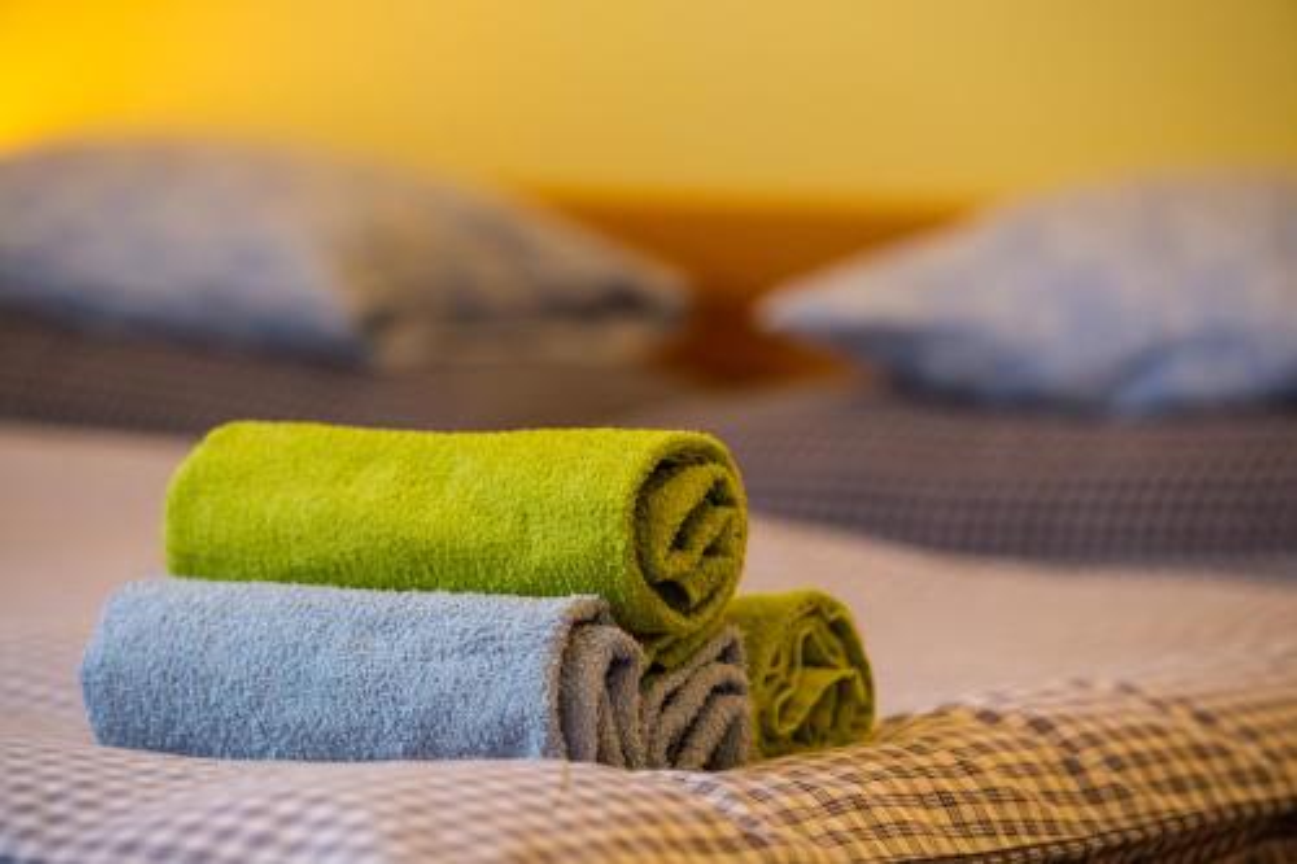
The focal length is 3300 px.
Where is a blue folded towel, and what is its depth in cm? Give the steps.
Position in the image: (361, 673)
Edge pixels: (86, 662), (636, 683)
Apparent span = √((636 - 86)² + (683 - 662)²) = 550 px
Physical span ≈ 27.0 cm
Depth = focal length · physical span / apparent span = 3300 · 27.0 / 550 = 162.0 cm
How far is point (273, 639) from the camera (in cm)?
164.3
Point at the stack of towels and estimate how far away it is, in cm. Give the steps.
Position in the image: (465, 603)
Edge pixels: (115, 595), (846, 618)
Apparent span = √((846 - 115)² + (618 - 595)²) = 731 px
Physical span ≈ 36.9 cm
Depth = focal length · physical span / apparent span = 3300 · 36.9 / 731 = 166.6 cm
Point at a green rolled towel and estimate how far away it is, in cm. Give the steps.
Position in the image: (473, 517)
Edge pixels: (172, 496), (743, 538)
Apparent span = √((743 - 172)² + (538 - 496)²) = 573 px
Physical span ≈ 29.1 cm
Depth = focal length · physical span / apparent span = 3300 · 29.1 / 573 = 167.6 cm
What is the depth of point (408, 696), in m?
1.60
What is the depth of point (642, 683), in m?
1.65
